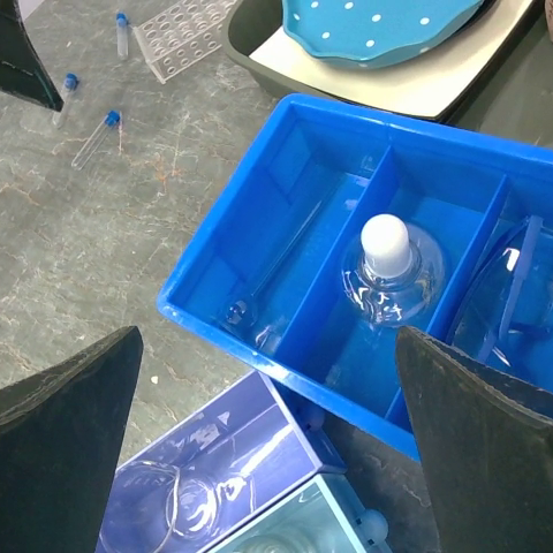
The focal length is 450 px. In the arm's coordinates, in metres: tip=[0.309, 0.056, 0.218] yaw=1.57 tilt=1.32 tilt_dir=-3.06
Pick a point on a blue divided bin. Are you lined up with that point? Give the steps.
Blue divided bin: pixel (327, 166)
Spot straight below the gripper: (333, 401)
Error right in the image ≈ -0.003 m
Error up in the image ≈ 0.219 m
Image right, in the arm's axes = (cos(yaw), sin(yaw)) = (cos(1.57), sin(1.57)) = (0.001, 1.000)
Image up, in the arm's axes = (-sin(yaw), cos(yaw)) = (-1.000, 0.001)
Move = error right × image right + error up × image up = -0.003 × (0.001, 1.000) + 0.219 × (-1.000, 0.001) = (-0.219, -0.003) m
Target = tip + move = (0.309, 0.056) + (-0.219, -0.003) = (0.090, 0.053) m
Length of the move = √((-0.219)² + (-0.003)²) = 0.219 m
Lined up (within 0.02 m)? 0.219 ≥ 0.02, so no
